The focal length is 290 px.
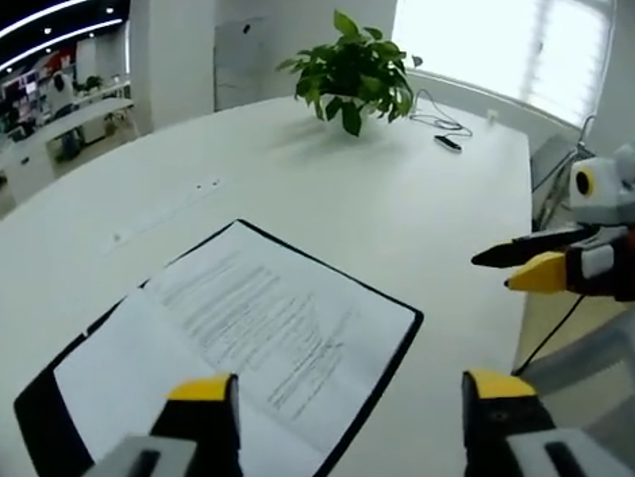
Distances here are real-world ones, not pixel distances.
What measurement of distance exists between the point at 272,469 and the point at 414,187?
56.3 centimetres

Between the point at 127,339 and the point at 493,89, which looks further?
the point at 493,89

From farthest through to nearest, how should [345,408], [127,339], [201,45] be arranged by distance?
[201,45], [127,339], [345,408]

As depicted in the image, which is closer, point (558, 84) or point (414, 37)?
point (558, 84)

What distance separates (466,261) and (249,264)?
32.3 cm

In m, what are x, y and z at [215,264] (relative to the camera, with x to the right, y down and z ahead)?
(-0.138, 0.034, 0.366)

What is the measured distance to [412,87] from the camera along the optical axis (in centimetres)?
205.6

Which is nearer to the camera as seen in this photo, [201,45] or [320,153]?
[320,153]

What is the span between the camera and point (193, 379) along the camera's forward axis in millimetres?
239

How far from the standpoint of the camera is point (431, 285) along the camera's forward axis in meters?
0.36

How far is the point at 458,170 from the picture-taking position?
0.68 m

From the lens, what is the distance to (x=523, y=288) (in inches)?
6.37

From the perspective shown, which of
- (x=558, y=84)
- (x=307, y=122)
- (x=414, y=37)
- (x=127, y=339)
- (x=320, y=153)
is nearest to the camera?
(x=127, y=339)

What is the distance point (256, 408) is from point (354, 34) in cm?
87.7

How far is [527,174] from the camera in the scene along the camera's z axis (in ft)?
2.45

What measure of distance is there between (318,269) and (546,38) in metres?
2.43

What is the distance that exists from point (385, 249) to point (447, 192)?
0.27 metres

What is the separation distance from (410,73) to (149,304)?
8.034 feet

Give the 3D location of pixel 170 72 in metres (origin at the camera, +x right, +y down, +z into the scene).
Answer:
(-1.439, -1.563, 2.110)

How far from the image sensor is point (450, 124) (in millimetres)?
1125

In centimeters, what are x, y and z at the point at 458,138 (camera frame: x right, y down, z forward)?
(53.6, -39.4, 95.6)

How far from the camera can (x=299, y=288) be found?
1.109 ft

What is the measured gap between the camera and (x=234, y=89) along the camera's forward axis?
9.987 feet
